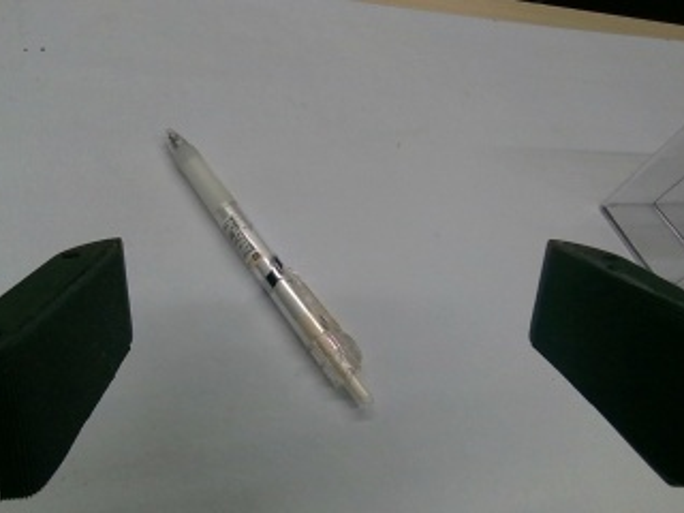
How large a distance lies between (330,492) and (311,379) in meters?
0.038

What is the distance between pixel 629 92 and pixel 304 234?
1.084ft

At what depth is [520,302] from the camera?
0.223 metres

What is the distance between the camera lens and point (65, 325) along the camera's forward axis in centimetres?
6.8

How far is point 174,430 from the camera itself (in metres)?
0.144

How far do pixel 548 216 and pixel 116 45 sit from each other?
0.261 meters

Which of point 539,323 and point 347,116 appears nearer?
point 539,323

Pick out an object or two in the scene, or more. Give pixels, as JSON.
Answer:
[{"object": "clear pen", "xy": [266, 263]}]

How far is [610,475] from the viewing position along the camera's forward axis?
0.184 metres

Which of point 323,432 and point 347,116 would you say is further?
point 347,116

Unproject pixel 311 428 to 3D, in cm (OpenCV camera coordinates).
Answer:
(-1.1, 5.9, 15.8)

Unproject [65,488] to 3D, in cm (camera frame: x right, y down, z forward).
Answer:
(-8.0, 6.7, 12.6)

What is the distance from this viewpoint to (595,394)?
0.093m

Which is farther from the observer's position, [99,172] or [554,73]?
[554,73]

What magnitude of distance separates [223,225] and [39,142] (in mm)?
94

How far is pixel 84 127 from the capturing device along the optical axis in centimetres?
20.8

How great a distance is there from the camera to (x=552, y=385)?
200 mm

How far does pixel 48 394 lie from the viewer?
6.4cm
